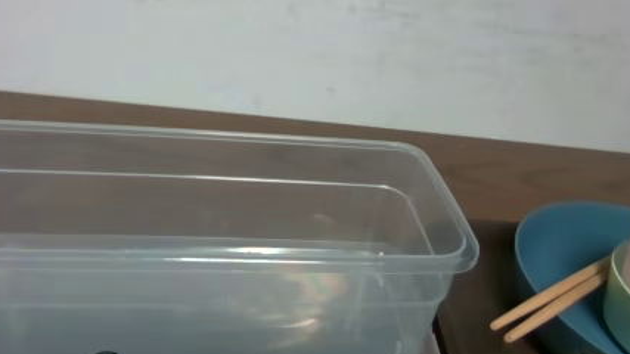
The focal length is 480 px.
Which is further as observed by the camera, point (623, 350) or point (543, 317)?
point (623, 350)

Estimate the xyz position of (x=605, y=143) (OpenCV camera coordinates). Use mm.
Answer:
(390, -45, 623)

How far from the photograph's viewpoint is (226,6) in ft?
1.873

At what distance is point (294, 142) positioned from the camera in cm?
33.0

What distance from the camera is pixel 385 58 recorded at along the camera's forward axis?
589 mm

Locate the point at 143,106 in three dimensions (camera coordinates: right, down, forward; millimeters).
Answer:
(-212, -86, 614)

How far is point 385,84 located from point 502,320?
0.416 metres

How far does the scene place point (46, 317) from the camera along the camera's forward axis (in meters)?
0.232

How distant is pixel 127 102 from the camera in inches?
24.38

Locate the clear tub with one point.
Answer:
[161, 258]

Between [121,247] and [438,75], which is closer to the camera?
[121,247]

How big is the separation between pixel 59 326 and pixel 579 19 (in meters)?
0.599

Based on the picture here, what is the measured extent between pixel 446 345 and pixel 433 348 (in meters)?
0.020

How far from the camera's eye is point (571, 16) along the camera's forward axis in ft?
1.819

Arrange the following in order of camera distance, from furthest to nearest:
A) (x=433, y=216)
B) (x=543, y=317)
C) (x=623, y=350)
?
(x=623, y=350) → (x=433, y=216) → (x=543, y=317)

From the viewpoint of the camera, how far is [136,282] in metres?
0.220

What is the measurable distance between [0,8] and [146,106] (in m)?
0.190

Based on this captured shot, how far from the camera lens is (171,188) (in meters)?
0.340
